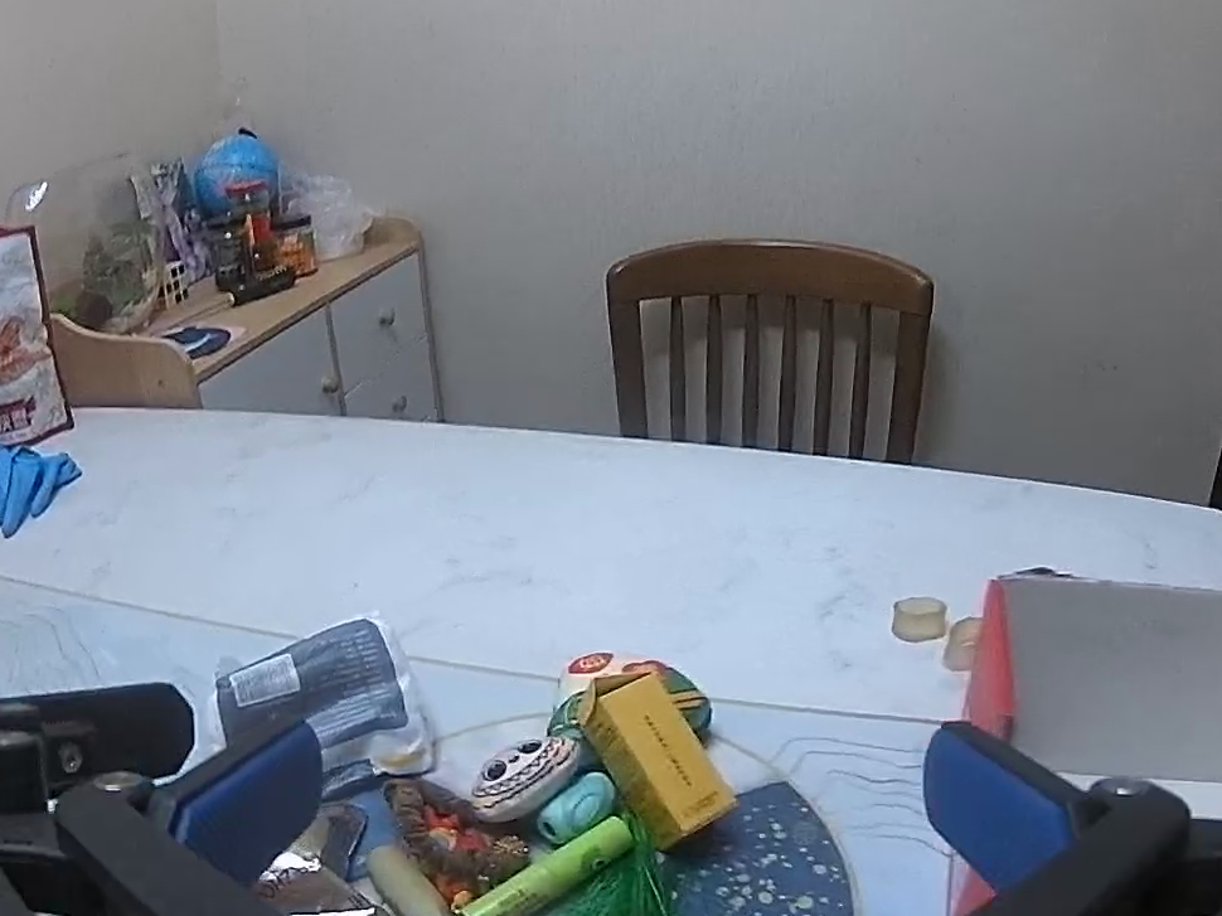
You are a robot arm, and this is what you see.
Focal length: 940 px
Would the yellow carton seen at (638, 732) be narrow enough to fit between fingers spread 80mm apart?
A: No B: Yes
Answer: B
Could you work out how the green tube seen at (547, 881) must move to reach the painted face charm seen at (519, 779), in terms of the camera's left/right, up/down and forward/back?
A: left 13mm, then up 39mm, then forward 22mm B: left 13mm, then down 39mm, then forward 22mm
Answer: A
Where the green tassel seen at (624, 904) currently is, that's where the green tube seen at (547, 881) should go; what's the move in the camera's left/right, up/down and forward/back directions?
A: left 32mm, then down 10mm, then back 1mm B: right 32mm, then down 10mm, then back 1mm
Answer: B
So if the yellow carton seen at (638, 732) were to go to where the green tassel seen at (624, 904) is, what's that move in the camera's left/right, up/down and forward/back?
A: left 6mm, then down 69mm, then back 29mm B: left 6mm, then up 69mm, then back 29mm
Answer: A
